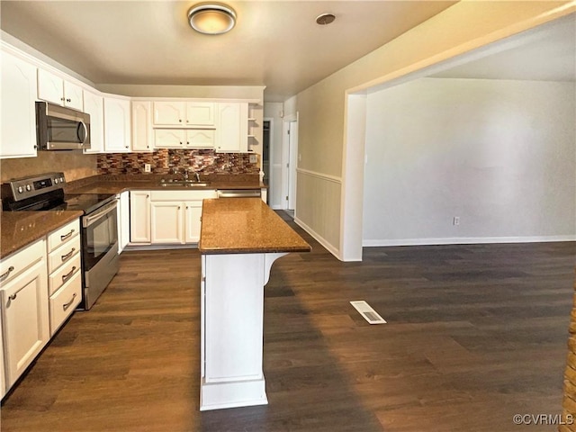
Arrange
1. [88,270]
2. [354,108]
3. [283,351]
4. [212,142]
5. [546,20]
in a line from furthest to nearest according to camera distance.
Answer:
1. [212,142]
2. [354,108]
3. [88,270]
4. [283,351]
5. [546,20]

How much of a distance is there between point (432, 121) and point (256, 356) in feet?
15.3

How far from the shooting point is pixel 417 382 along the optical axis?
2.48 metres

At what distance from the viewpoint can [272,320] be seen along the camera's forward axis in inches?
131

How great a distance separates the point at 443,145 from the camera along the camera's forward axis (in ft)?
19.5

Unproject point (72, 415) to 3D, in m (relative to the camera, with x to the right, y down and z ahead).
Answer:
(-1.06, 0.98, 2.13)

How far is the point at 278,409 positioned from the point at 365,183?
13.4 ft

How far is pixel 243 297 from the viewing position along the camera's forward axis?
2.20 m

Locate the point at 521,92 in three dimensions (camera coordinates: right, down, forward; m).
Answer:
(3.28, -1.74, 6.07)

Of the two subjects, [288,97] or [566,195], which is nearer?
[566,195]

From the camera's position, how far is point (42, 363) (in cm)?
263

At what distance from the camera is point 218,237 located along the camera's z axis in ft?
7.43

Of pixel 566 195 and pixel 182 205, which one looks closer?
pixel 182 205

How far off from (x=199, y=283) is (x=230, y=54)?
2.23 metres

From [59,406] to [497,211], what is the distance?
5.92m

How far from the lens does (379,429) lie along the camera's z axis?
6.76 feet

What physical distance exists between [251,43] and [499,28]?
6.80 feet

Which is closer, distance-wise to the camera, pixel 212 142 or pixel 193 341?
pixel 193 341

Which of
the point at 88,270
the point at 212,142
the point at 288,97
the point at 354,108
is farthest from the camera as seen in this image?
the point at 288,97

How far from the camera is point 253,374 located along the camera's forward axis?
2270 mm

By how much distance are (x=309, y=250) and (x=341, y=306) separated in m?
1.76

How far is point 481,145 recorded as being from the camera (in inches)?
239

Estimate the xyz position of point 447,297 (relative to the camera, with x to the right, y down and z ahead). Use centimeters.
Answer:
(145, 74, 393)
